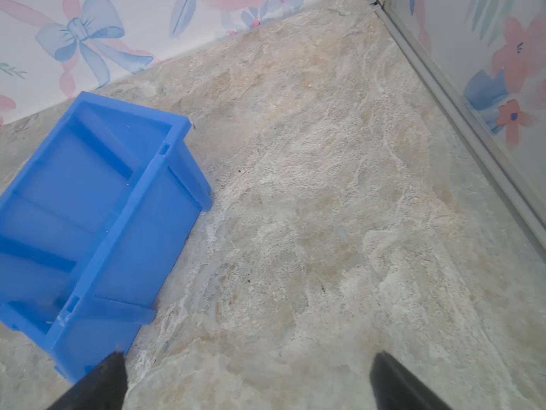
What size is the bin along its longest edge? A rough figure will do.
About 248 mm

